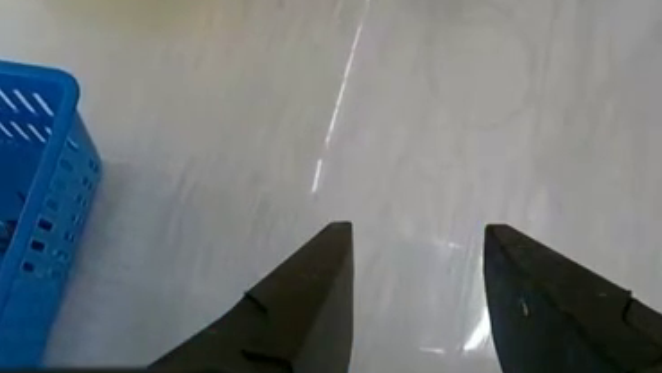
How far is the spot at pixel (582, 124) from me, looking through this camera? 24.1 centimetres, roughly.
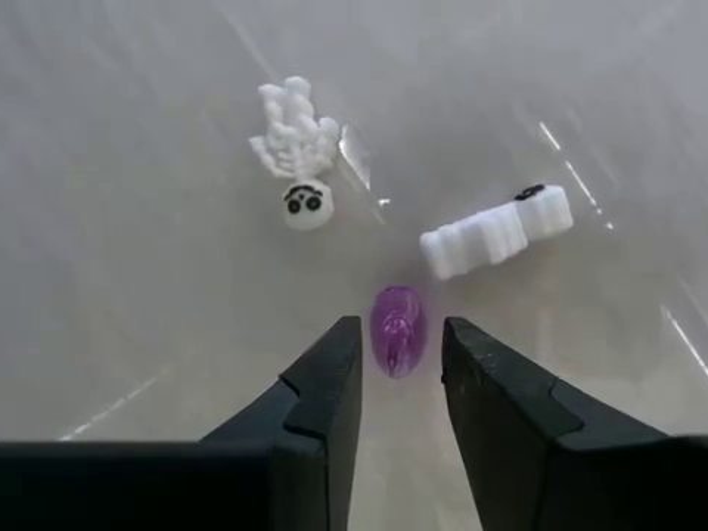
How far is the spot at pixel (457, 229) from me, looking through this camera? 10.8 centimetres, roughly.
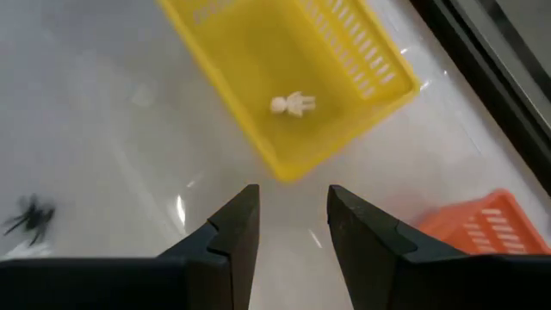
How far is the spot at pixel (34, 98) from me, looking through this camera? 20.9 centimetres, roughly.
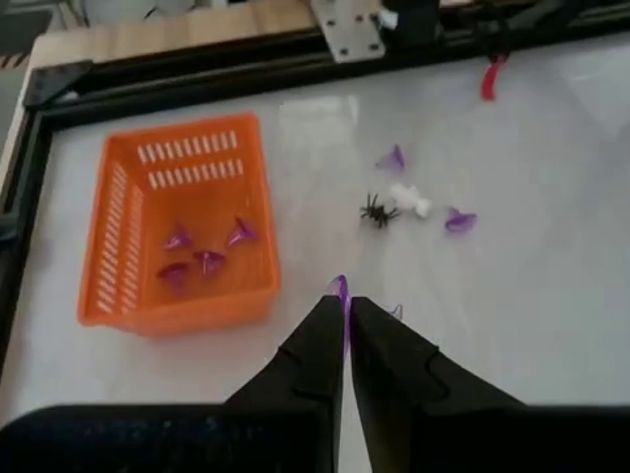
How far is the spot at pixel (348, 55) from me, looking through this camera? 41.3 centimetres, roughly.
